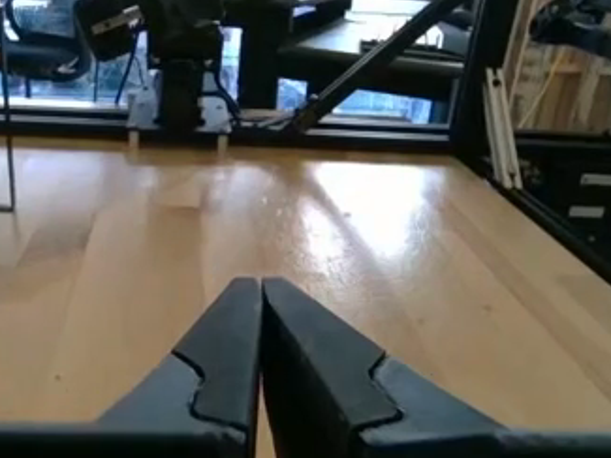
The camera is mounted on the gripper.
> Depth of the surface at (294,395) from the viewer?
3.2 inches
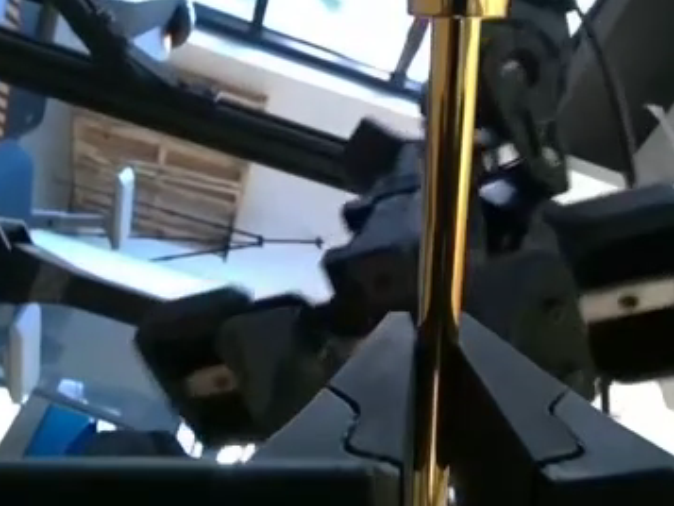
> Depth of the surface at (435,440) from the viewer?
3.8 inches
